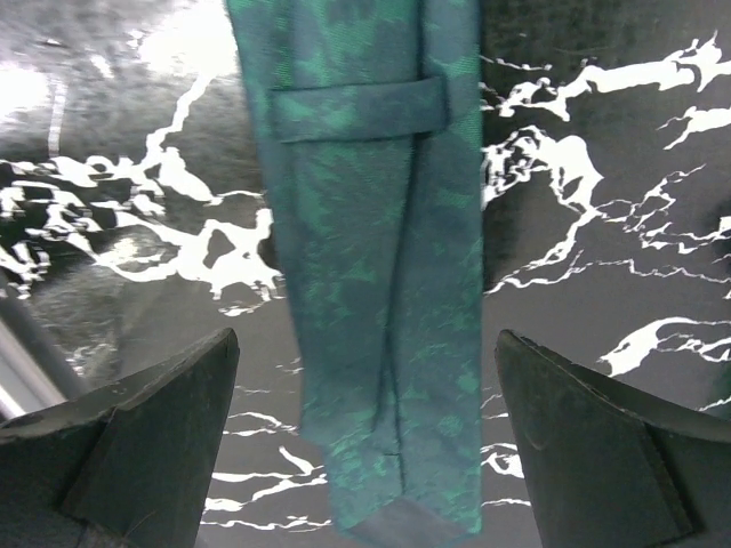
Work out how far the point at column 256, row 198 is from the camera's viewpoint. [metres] Somewhere near 0.15 m.
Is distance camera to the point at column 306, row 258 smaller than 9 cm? No
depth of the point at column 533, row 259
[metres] Its depth is about 0.15 m.
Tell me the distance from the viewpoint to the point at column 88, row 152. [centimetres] That's 14 cm.
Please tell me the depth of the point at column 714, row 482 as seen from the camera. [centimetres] Somewhere near 6 cm.
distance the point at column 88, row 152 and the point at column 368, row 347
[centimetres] 11 cm or so.
